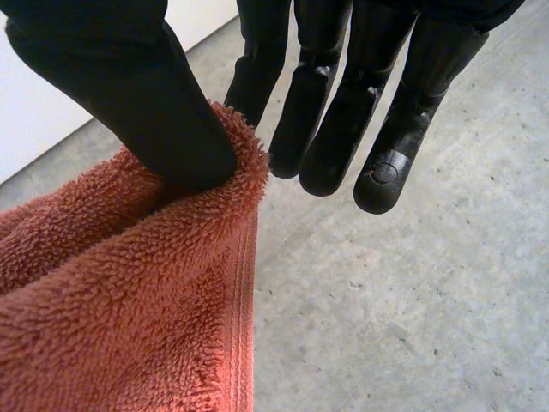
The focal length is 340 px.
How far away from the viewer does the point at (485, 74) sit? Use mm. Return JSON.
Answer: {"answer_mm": 822}
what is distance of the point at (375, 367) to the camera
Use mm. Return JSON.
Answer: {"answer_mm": 642}
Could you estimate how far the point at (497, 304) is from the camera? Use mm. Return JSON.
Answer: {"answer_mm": 655}
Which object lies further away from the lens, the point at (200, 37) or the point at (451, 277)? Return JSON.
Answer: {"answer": "point at (200, 37)"}
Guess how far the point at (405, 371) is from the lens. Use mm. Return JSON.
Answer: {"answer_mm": 634}
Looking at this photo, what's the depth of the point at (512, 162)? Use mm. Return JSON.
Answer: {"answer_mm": 743}
